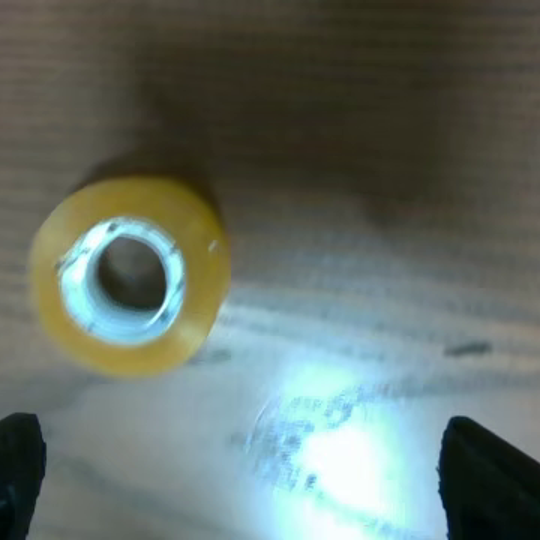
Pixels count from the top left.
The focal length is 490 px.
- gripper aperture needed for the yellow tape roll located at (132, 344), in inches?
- ~2.2 in.
